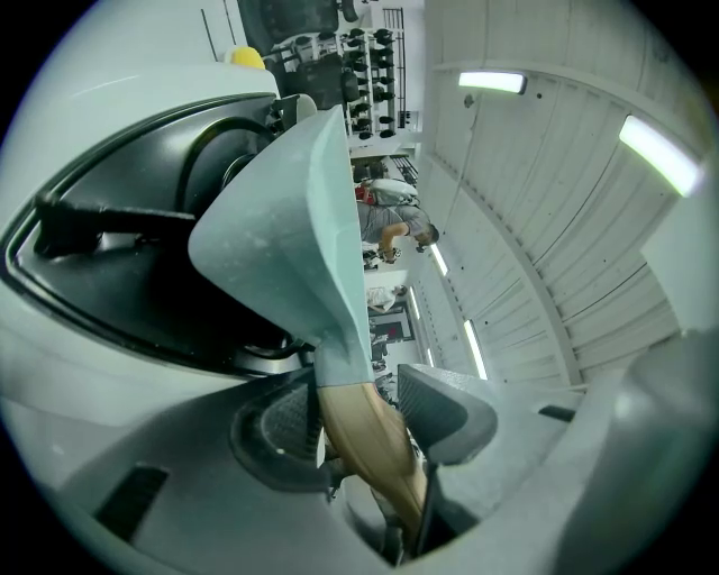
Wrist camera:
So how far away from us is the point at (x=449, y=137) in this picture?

The camera is 89.6 in from the point at (x=449, y=137).

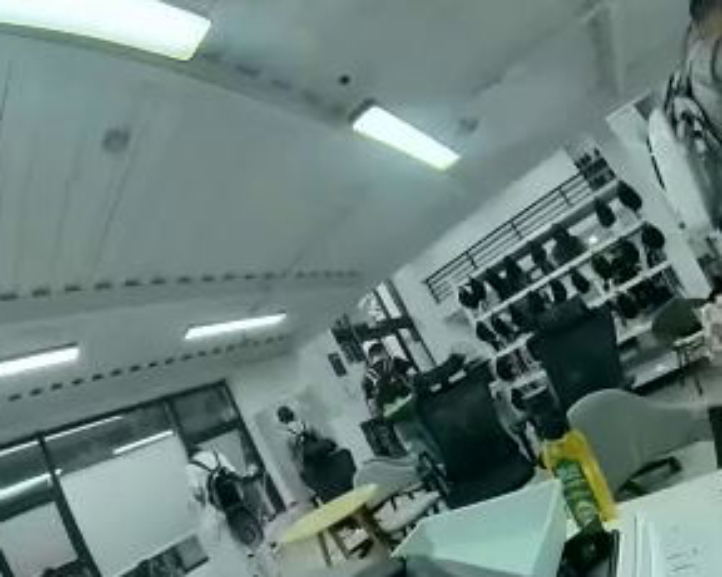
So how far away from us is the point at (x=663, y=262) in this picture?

The camera is 100.3 in from the point at (x=663, y=262).

